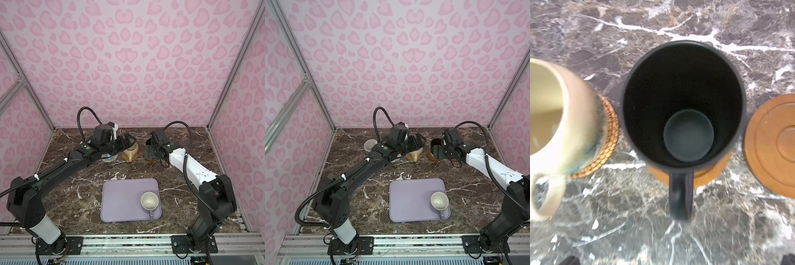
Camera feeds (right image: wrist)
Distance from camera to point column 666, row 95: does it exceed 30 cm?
no

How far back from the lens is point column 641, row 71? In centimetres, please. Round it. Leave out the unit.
16

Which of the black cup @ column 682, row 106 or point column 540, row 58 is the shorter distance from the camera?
black cup @ column 682, row 106

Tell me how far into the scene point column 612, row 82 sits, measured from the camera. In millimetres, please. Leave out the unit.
286

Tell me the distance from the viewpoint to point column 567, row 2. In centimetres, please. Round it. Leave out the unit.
33

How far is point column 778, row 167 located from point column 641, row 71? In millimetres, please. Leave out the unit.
171

